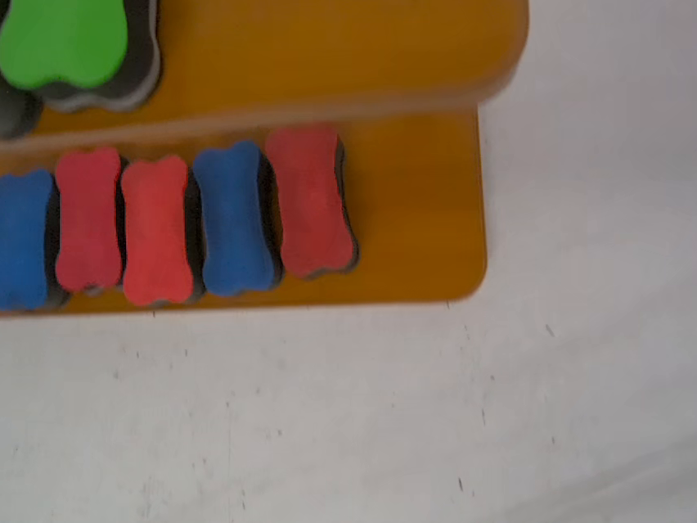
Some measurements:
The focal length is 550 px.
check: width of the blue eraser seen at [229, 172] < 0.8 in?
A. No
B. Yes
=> A
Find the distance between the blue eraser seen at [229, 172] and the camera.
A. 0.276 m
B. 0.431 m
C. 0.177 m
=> A
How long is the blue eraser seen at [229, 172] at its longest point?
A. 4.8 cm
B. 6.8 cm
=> B
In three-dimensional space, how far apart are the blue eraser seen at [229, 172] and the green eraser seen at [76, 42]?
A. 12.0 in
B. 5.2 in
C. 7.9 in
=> B
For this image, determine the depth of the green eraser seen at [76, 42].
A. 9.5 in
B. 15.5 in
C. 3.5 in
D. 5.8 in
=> D
